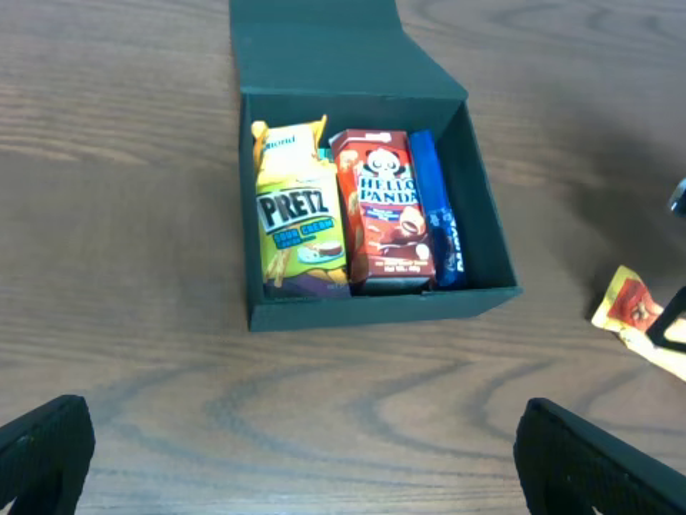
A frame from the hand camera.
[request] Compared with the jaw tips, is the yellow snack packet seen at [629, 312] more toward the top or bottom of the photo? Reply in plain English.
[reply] The yellow snack packet seen at [629, 312] is closer to the top edge than the jaw tips.
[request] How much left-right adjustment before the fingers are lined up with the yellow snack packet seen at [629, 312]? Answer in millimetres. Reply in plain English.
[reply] To line the gripper up with the yellow snack packet seen at [629, 312], it needs to move 297 millimetres right.
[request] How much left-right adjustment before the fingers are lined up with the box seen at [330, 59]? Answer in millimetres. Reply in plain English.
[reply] To line the gripper up with the box seen at [330, 59], it needs to move 28 millimetres right.
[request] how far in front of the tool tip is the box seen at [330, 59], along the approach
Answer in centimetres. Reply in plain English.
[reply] Moving straight along its axis, the tool tip reaches the level of the box seen at [330, 59] after 41.3 centimetres.
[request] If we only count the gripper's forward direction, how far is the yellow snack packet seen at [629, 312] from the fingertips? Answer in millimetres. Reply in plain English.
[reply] Counting only the direction the gripper points, the yellow snack packet seen at [629, 312] is ahead of the jaw tips by 282 millimetres.
